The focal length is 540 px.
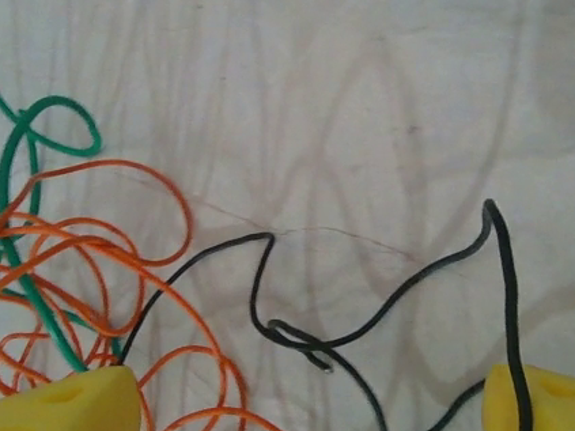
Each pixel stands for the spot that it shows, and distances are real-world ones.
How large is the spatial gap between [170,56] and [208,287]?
8.0cm

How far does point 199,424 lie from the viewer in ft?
0.518

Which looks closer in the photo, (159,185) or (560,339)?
(560,339)

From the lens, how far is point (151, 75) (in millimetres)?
185

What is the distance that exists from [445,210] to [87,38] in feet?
0.513

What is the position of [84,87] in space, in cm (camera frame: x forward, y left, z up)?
(20.4, 7.8, 4.9)

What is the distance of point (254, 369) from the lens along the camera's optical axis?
150mm

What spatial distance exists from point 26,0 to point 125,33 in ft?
0.240

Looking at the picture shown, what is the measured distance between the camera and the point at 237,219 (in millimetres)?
158

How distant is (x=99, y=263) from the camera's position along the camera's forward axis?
18.8 centimetres

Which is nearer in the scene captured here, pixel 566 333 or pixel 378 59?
pixel 566 333

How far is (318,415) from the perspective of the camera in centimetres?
13.8

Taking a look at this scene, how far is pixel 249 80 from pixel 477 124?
0.071 m

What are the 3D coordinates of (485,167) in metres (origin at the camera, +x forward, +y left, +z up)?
(0.122, -0.046, 0.011)

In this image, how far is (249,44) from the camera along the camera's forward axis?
0.163m

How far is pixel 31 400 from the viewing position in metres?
0.080

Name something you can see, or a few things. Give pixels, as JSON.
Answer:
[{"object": "orange cable", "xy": [124, 165]}, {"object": "black cable", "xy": [504, 273]}, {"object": "green cable", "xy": [3, 184]}]

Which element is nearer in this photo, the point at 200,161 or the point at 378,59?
the point at 378,59
